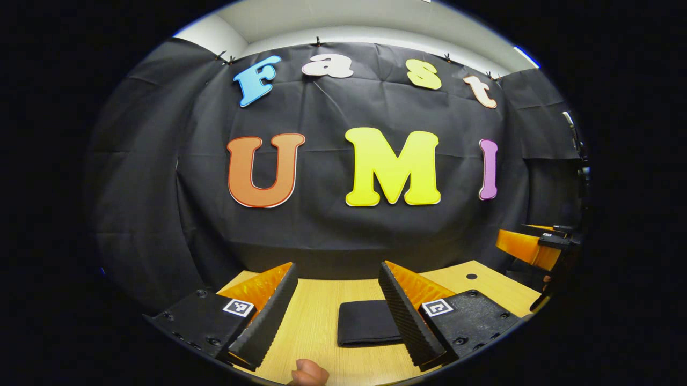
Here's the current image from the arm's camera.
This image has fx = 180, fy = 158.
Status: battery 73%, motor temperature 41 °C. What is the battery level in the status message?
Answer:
73%
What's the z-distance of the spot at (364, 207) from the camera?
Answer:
55.2 cm
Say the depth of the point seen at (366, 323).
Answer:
33.3 cm
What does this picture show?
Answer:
A fisheye view of a gripper with two jaws over a wooden table, facing a black curtain with colourful letters that spell "Fast UMI".
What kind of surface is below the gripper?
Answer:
A pale wooden table
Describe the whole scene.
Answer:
Two black and orange gripper jaws with square printed markers reach over a light wooden table, where a folded black item lies. Behind the table hangs a black cloth with large coloured letters on it, and another orange and black gripper-like part is visible at the right. The round fisheye view is surrounded by black.
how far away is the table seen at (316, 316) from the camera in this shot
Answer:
36.8 cm
